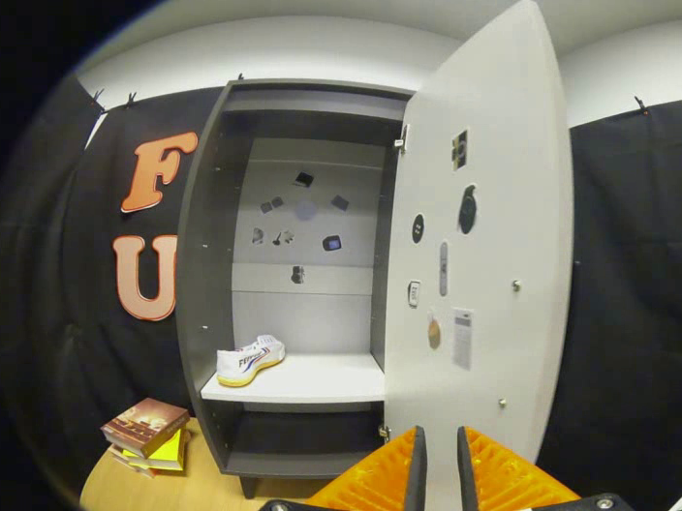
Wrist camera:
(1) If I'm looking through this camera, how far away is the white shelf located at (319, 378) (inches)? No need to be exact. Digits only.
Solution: 21
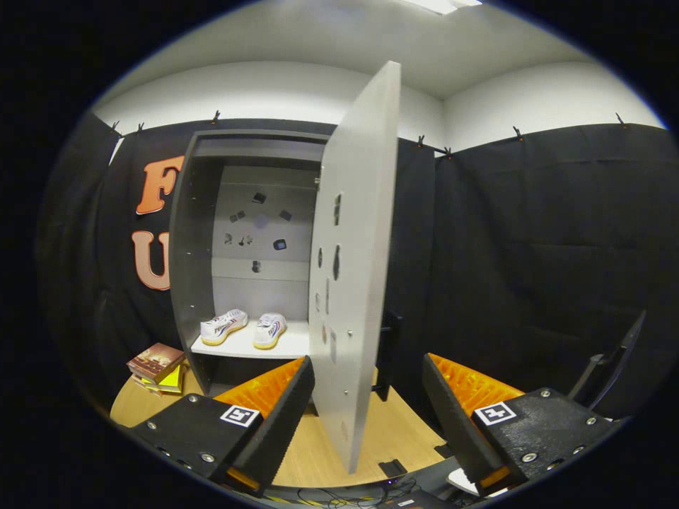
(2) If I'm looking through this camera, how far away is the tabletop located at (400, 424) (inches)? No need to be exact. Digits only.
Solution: 20
